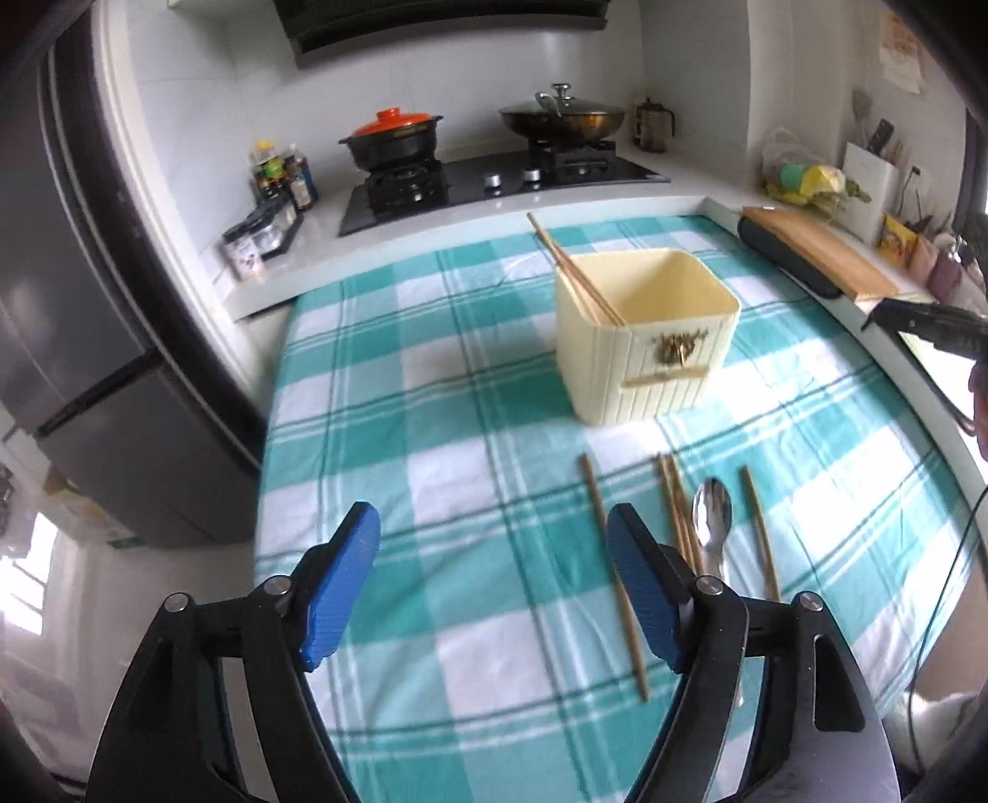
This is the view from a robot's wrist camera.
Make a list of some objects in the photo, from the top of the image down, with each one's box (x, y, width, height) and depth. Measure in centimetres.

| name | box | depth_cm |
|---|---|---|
| glass kettle | [634, 97, 42, 56] | 89.7 |
| black pot | [340, 116, 103, 57] | 67.7 |
| black gas stove | [340, 141, 329, 95] | 74.7 |
| seasoning jar | [271, 196, 27, 37] | 74.4 |
| wooden chopstick | [527, 212, 100, 114] | 35.3 |
| seasoning jar | [222, 221, 42, 59] | 57.3 |
| cream utensil holder | [556, 249, 184, 177] | 37.9 |
| wooden chopstick | [580, 454, 70, 248] | 25.8 |
| wooden chopstick | [666, 454, 40, 122] | 30.2 |
| wooden chopstick | [653, 455, 45, 119] | 32.1 |
| metal spoon | [692, 477, 40, 105] | 28.4 |

